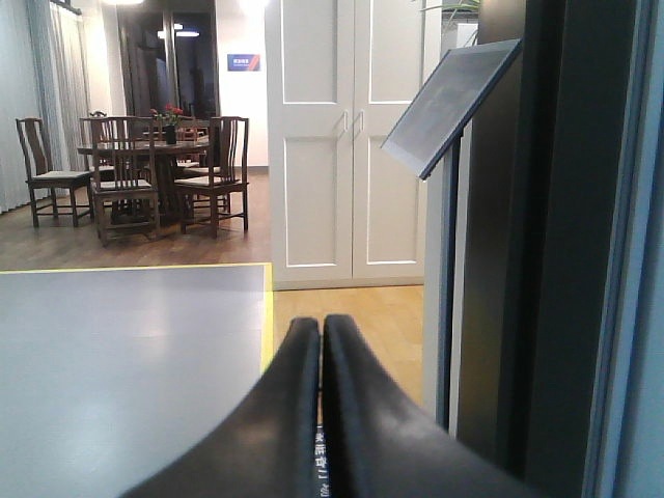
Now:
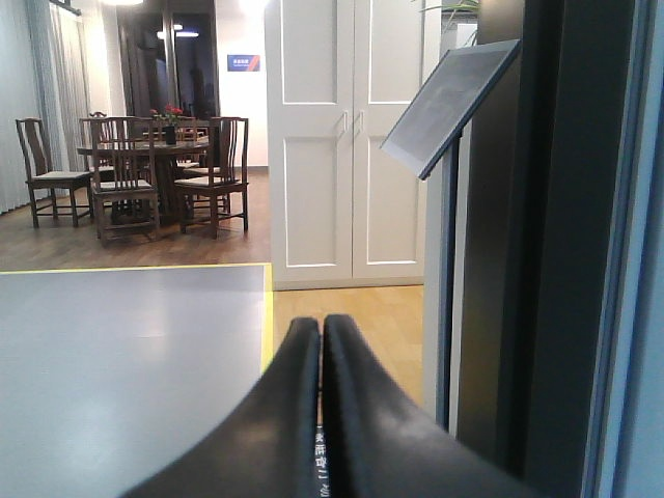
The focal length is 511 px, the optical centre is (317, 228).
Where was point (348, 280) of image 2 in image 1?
[347, 280]
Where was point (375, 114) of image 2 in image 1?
[375, 114]
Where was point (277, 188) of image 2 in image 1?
[277, 188]
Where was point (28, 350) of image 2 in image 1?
[28, 349]
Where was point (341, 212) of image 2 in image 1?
[341, 212]
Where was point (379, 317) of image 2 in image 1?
[379, 318]
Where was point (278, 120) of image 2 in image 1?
[278, 120]
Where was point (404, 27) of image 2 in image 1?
[404, 27]
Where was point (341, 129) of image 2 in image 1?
[342, 128]
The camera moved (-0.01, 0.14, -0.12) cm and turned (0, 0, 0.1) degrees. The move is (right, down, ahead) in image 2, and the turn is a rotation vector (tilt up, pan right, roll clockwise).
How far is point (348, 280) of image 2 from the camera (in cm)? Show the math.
In image 1: (347, 280)
Lens distortion: small
Without the rotation = (347, 280) rotated by (0, 0, -0.1) degrees = (347, 280)
Parallax in x = 347 − 348 = -1 px, too small to triangulate
Depth ≈ 264.8 cm
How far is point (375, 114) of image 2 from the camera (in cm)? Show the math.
In image 1: (375, 114)
Lens distortion: small
Without the rotation = (375, 114) rotated by (0, 0, -0.1) degrees = (375, 114)
Parallax in x = 375 − 375 = 0 px, too small to triangulate
Depth ≈ 249.3 cm
